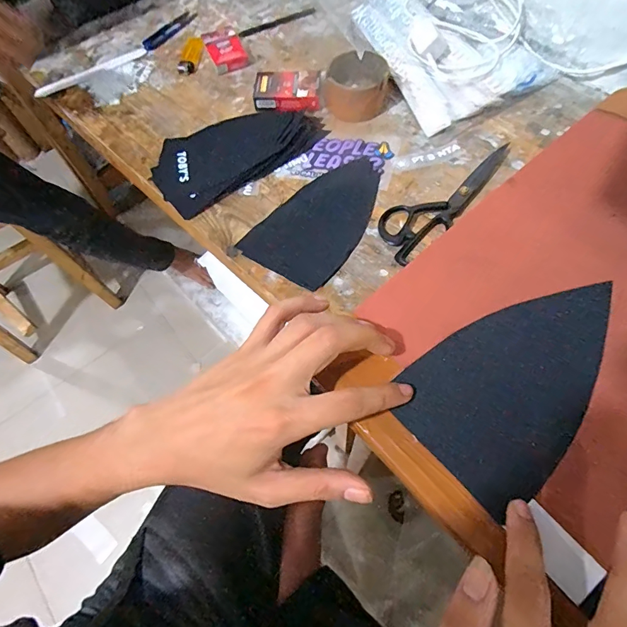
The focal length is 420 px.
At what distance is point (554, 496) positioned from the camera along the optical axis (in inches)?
9.41

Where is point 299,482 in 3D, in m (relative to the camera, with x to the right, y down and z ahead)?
(-0.008, 0.103, 0.253)

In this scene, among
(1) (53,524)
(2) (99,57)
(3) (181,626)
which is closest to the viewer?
(1) (53,524)

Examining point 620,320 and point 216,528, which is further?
point 216,528

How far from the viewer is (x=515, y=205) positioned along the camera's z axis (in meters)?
0.322

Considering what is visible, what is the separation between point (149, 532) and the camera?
502 mm

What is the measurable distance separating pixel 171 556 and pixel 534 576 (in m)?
0.414

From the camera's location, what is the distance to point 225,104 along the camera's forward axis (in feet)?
1.998

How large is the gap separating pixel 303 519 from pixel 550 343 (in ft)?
1.225

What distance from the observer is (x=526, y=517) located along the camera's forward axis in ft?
0.744

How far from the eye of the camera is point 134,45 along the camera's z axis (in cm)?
66.8

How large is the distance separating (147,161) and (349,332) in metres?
0.459

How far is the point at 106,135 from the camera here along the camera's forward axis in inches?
23.23

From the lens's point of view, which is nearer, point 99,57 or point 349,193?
point 349,193

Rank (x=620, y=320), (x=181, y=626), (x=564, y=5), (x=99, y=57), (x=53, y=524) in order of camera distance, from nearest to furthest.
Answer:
1. (x=620, y=320)
2. (x=53, y=524)
3. (x=181, y=626)
4. (x=564, y=5)
5. (x=99, y=57)

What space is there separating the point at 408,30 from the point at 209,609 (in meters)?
0.799

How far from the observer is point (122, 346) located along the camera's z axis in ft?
4.280

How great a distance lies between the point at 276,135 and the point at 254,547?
52.8 cm

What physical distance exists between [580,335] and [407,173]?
326 mm

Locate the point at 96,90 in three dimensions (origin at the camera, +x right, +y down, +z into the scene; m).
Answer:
(-0.323, -0.332, 0.619)

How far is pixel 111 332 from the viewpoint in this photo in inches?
51.32

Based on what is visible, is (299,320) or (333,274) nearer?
(299,320)

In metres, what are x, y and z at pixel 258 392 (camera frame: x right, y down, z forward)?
(-0.033, 0.047, 0.248)
